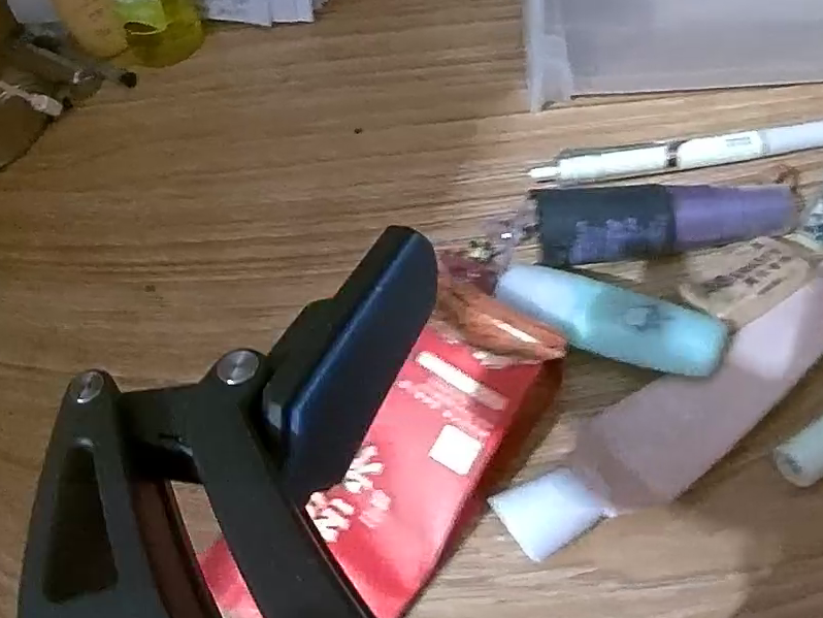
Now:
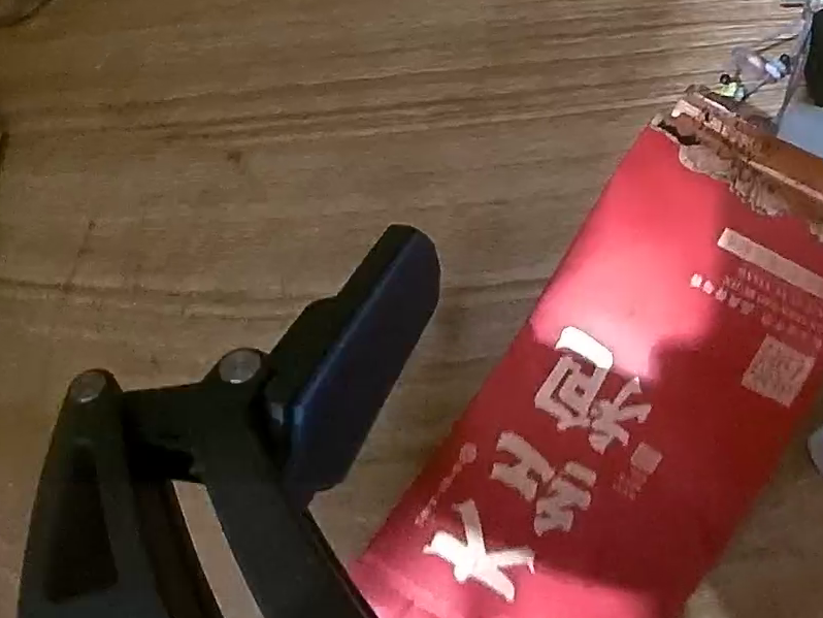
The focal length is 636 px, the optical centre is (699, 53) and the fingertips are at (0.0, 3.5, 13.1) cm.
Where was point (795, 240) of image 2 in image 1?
[470, 362]
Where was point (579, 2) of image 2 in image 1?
[377, 185]
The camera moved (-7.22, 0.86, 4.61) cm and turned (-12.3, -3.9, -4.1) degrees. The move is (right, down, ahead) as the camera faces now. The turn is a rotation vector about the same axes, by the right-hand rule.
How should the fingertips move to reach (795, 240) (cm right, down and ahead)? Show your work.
In image 1: (470, 362)
Lens distortion: too large to triangulate
Depth by eye ≈ 11.4 cm
Right of the camera ≈ 1.8 cm
Down from the camera ≈ 3.5 cm
From the fingertips = (right, down, depth) - fingertips = (1.8, 3.5, 11.4) - (0.0, 3.5, 13.1) = (1.8, 0.0, -1.7) cm
Between the fingers? yes
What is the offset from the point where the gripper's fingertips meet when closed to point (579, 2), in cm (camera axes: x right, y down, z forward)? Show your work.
In image 1: (377, 185)
Lens distortion: too large to triangulate
Depth by eye ≈ 18.2 cm
Right of the camera = (x - centre x) × depth / focal length = (579 - 699) × 18.2 / 636 = -3.4 cm
Down from the camera = (y - centre y) × depth / focal length = (2 - 53) × 18.2 / 636 = -1.5 cm
From the fingertips = (right, down, depth) - fingertips = (-3.4, -1.5, 18.2) - (0.0, 3.5, 13.1) = (-3.4, -5.0, 5.1) cm
Between the fingers? no
